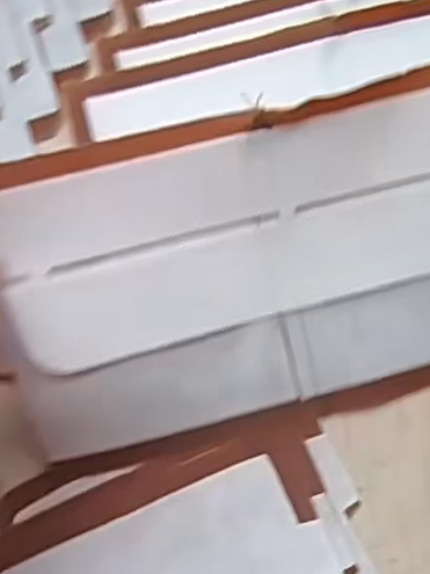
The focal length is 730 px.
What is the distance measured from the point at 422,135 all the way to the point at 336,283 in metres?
0.066

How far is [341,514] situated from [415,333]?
0.080 meters

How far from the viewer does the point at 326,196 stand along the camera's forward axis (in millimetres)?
284

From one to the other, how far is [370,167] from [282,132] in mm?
38

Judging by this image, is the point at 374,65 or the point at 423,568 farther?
the point at 374,65

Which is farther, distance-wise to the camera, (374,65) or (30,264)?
(374,65)

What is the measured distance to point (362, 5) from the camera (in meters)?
0.326

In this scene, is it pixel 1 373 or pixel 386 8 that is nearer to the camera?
pixel 1 373

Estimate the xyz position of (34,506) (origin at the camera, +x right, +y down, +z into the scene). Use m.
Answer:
(-0.072, 0.088, 0.296)

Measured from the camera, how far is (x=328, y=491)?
29.0cm

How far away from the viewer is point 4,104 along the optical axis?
1.092ft

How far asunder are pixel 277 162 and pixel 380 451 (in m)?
0.123

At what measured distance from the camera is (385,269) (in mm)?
295

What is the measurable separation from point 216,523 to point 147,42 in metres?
0.209

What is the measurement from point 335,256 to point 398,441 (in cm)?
8.0

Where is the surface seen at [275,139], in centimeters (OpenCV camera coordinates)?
(2.3, -5.4, 27.6)

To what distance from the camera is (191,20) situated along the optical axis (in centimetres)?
33.7

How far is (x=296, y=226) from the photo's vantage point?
0.286 m

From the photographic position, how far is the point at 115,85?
0.332 metres

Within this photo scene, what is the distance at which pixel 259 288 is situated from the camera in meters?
0.291

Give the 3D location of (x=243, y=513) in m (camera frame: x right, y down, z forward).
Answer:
(0.012, 0.091, 0.289)
